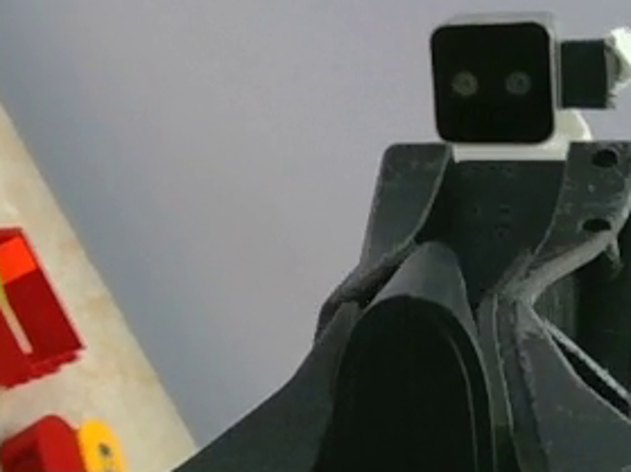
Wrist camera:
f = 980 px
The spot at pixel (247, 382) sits 867 mm from the camera.
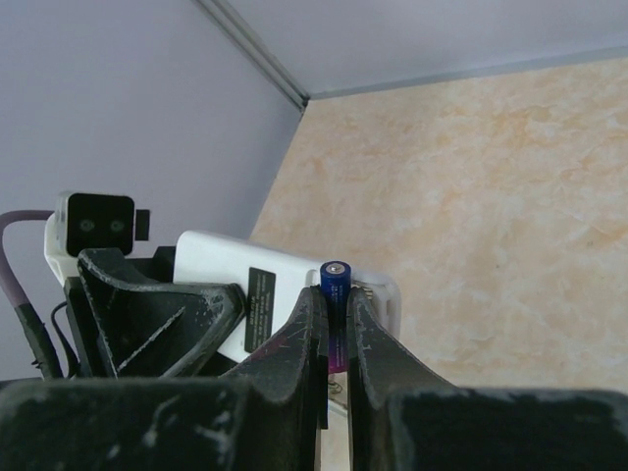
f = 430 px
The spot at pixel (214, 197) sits 802 mm from the camera.
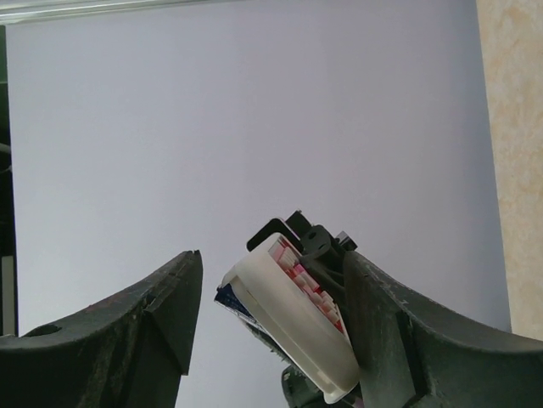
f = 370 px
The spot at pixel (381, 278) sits 108 mm from the camera.
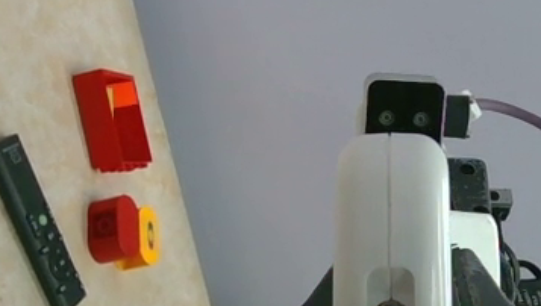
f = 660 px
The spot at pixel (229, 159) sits 925 mm from the camera.
